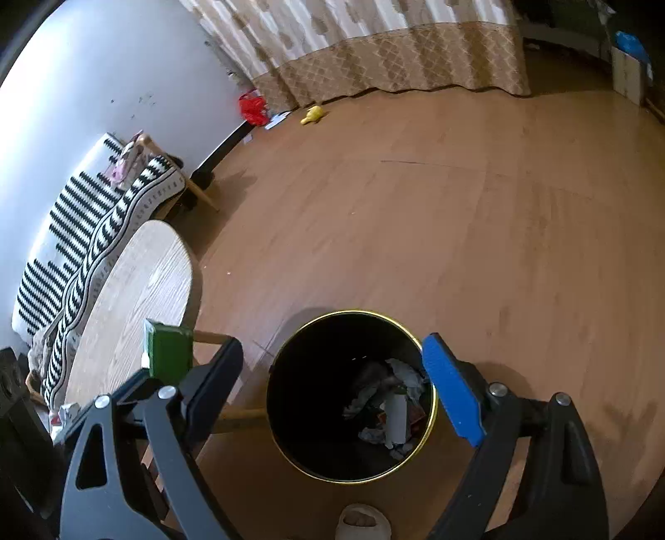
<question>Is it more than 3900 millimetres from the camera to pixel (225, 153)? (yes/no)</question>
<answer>no</answer>
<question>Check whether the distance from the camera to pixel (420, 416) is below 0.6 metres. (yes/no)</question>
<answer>yes</answer>
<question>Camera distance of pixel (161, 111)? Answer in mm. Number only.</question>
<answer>1295</answer>
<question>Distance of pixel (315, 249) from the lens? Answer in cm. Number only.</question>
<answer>82.6</answer>
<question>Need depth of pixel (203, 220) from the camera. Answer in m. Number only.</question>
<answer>1.346</answer>
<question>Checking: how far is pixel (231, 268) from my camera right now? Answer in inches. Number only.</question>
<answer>38.4</answer>
